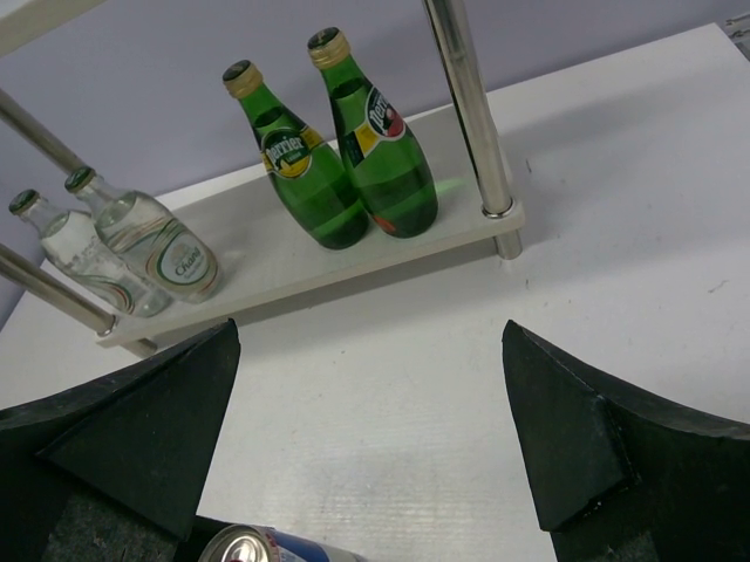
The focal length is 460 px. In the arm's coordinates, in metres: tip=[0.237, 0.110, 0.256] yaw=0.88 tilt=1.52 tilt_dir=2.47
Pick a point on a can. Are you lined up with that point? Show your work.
Can: at (238, 543)
Going straight down, the gripper lands at: (511, 496)
Gap right in the image ≈ -0.134 m
Gap up in the image ≈ -0.042 m
Image right, in the arm's axes = (cos(yaw), sin(yaw)) = (cos(0.88), sin(0.88)) = (0.637, 0.771)
Image up, in the arm's axes = (-sin(yaw), cos(yaw)) = (-0.771, 0.637)
Move = gap right * image right + gap up * image up = -0.134 * (0.637, 0.771) + (-0.042) * (-0.771, 0.637) = (-0.053, -0.130) m
New position = tip + move = (0.237, 0.110) + (-0.053, -0.130) = (0.184, -0.020) m
Length of the move = sqrt((-0.053)^2 + (-0.130)^2) = 0.140 m
Lined up (within 0.02 m)? 0.140 >= 0.02, so no
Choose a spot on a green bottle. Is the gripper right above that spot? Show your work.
Green bottle: at (311, 182)
Going straight down, the gripper lands at: (511, 496)
Gap right in the image ≈ -0.108 m
Gap up in the image ≈ 0.228 m
Image right, in the arm's axes = (cos(yaw), sin(yaw)) = (cos(0.88), sin(0.88)) = (0.637, 0.771)
Image up, in the arm's axes = (-sin(yaw), cos(yaw)) = (-0.771, 0.637)
Move = gap right * image right + gap up * image up = -0.108 * (0.637, 0.771) + 0.228 * (-0.771, 0.637) = (-0.245, 0.062) m
New position = tip + move = (0.237, 0.110) + (-0.245, 0.062) = (-0.008, 0.172) m
Length of the move = sqrt((-0.245)^2 + 0.062^2) = 0.253 m
Lined up (within 0.02 m)? 0.253 >= 0.02, so no
